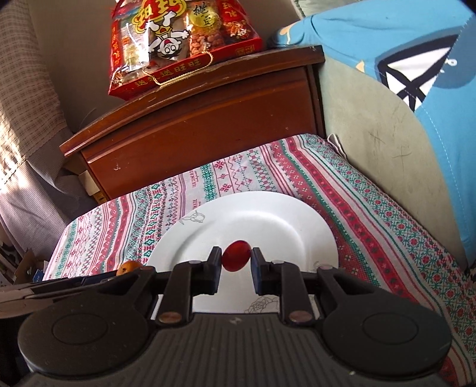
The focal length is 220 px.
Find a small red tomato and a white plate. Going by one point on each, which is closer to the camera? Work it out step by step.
Small red tomato: pixel (237, 254), depth ≈ 13.8 cm
White plate: pixel (276, 223), depth ≈ 24.4 cm
Compare the depths: 13.8 < 24.4
Closer: small red tomato
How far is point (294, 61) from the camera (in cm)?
27.7
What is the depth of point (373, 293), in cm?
6.3
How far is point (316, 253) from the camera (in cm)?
19.2
